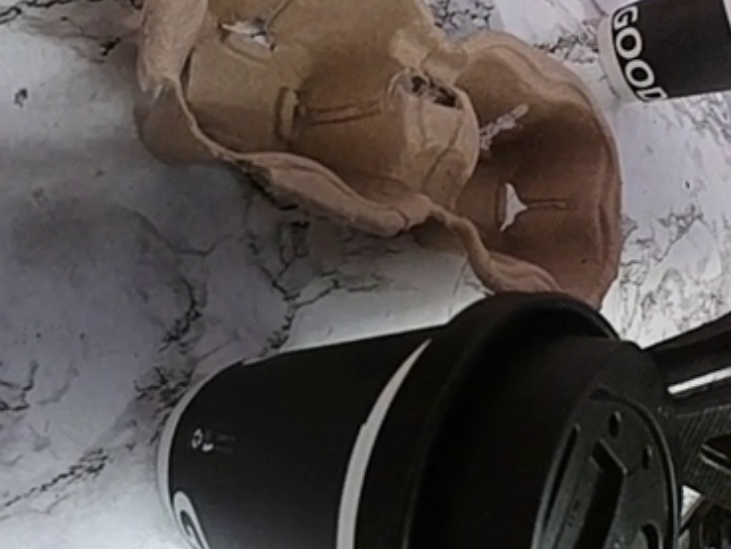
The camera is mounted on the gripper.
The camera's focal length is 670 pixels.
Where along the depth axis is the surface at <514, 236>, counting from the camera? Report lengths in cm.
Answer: Close to 28.7cm.
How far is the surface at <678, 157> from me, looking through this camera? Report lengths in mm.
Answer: Approximately 473mm.
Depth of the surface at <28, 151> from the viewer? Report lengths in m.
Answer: Looks like 0.161m.
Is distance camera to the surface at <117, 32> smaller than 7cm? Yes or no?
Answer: No
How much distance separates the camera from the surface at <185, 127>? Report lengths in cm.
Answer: The camera is 15.0cm from the surface at <185, 127>.
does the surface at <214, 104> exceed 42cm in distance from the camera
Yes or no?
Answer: No
